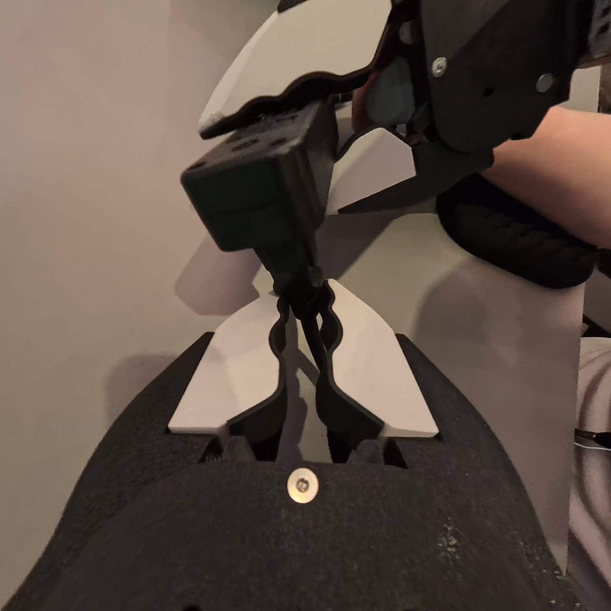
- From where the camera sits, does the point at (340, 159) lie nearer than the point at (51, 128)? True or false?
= True.
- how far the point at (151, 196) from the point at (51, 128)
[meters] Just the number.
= 0.071
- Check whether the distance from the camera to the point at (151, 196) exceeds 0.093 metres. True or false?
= True.
